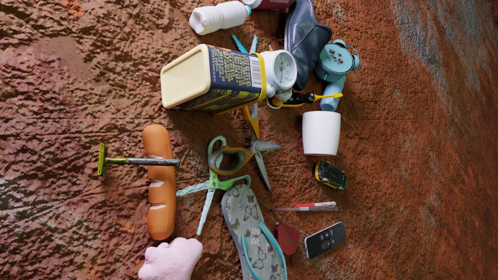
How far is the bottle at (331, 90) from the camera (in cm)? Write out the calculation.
Opposite edges: (345, 74), (332, 111)
Real size across the view ≈ 9.5 cm
Apparent size = √((345 - 332)² + (111 - 74)²) = 39 px
Focal length ≈ 360 px
Distance = focal length × real size / apparent size = 360 × 9.5 / 39 = 87.7 cm
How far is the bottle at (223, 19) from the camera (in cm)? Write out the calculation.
Opposite edges: (189, 23), (250, 11)
Real size across the view ≈ 11.2 cm
Apparent size = √((250 - 189)² + (23 - 11)²) = 62 px
Distance = focal length × real size / apparent size = 360 × 11.2 / 62 = 65.0 cm
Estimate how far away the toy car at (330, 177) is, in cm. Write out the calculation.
Opposite edges: (315, 167), (347, 182)
Real size across the view ≈ 8.1 cm
Apparent size = √((347 - 315)² + (182 - 167)²) = 35 px
Distance = focal length × real size / apparent size = 360 × 8.1 / 35 = 83.3 cm
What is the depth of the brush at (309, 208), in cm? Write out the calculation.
Opposite edges: (271, 209), (338, 208)
Real size across the view ≈ 11.8 cm
Apparent size = √((338 - 271)² + (209 - 208)²) = 67 px
Distance = focal length × real size / apparent size = 360 × 11.8 / 67 = 63.4 cm
